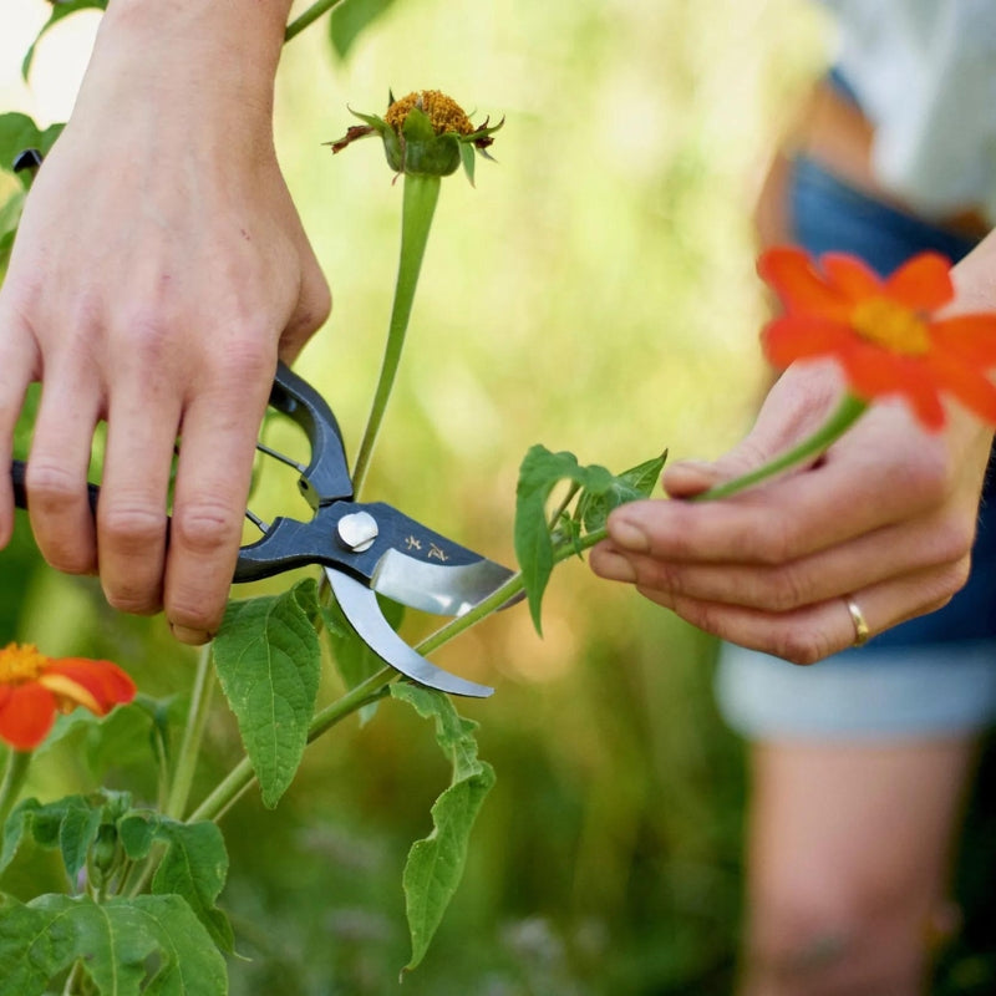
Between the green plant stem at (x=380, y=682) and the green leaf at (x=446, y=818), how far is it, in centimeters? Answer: 5.4
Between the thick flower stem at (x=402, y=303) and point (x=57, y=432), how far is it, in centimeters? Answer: 11.5
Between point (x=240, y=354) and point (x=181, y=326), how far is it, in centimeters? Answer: 1.9
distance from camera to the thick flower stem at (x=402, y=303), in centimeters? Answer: 64.9
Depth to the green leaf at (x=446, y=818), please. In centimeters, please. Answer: 59.3
